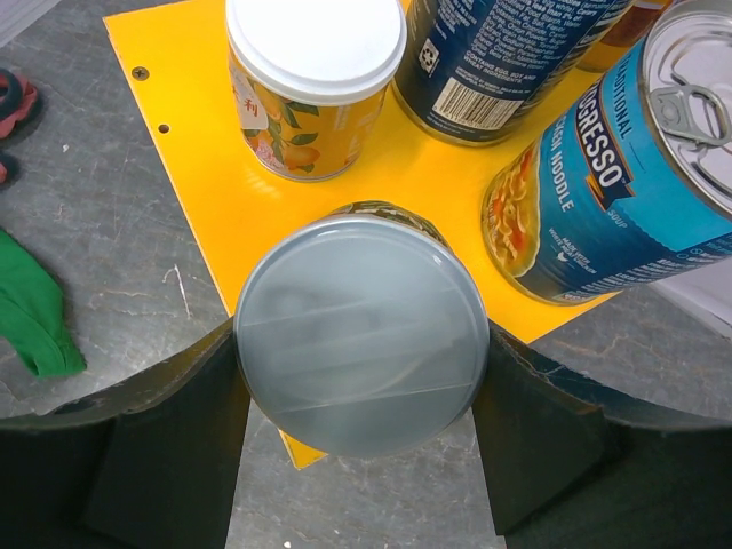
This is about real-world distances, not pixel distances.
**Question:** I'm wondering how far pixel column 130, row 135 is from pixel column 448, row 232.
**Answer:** 50.4 cm

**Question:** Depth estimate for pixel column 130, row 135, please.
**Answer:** 56.6 cm

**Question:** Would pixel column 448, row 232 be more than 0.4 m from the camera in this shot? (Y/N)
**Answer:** N

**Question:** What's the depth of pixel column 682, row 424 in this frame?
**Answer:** 6.0 cm

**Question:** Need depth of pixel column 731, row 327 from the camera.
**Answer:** 68.6 cm

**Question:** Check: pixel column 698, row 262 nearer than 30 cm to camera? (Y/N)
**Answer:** Y

